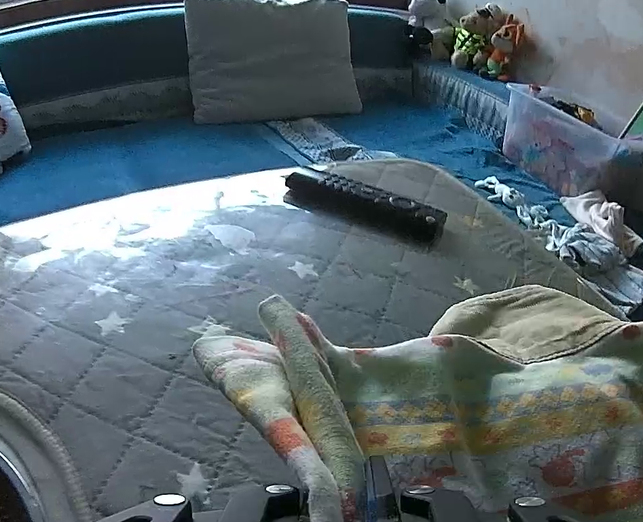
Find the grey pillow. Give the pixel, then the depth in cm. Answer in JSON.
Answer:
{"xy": [271, 59], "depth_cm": 161.4}

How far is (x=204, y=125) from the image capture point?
5.129 feet

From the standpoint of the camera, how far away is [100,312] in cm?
33.3

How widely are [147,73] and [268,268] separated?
1.434 metres

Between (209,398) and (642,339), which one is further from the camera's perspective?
(209,398)

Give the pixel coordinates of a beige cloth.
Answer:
[522,324]

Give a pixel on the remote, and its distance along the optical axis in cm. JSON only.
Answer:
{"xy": [366, 206], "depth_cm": 47.2}

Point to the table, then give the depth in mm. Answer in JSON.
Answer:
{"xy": [74, 303], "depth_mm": 338}

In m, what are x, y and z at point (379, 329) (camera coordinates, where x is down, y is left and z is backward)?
(0.047, -0.040, -0.344)

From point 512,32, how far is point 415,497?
188.4 centimetres

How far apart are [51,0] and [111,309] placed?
1895 millimetres

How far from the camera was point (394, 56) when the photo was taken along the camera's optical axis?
1880 millimetres

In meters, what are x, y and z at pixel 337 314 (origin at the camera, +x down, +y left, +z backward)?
(0.038, -0.011, -0.354)

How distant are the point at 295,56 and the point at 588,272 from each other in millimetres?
1173

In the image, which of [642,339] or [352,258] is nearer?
[642,339]

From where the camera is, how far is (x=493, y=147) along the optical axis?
5.059 feet

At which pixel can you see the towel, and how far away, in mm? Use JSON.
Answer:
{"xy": [583, 412], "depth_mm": 181}

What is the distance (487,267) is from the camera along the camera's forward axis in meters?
0.427

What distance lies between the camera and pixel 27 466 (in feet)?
0.752

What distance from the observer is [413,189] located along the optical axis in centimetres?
53.7

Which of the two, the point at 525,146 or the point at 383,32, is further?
the point at 383,32

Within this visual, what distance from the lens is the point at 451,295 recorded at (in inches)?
15.19
